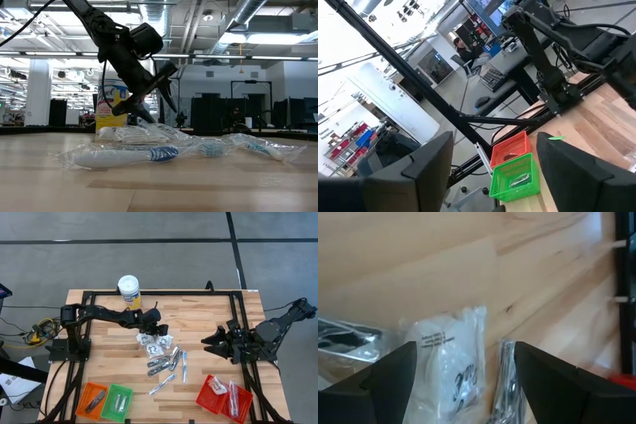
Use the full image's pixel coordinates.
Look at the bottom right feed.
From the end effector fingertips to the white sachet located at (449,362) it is 0.023 m.
